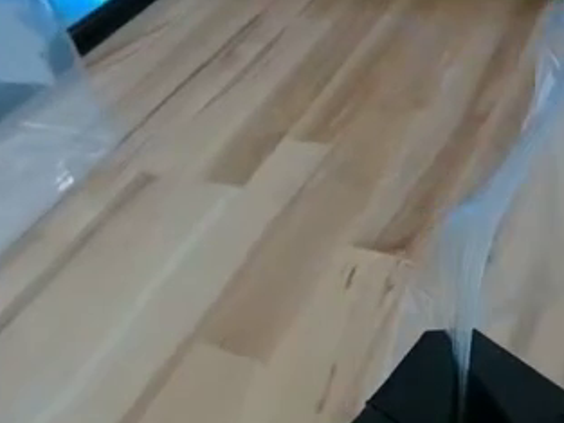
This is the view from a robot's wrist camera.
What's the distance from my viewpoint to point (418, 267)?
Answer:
11.9in
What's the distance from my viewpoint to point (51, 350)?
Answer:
13.2in
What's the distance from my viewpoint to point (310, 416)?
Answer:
10.2in
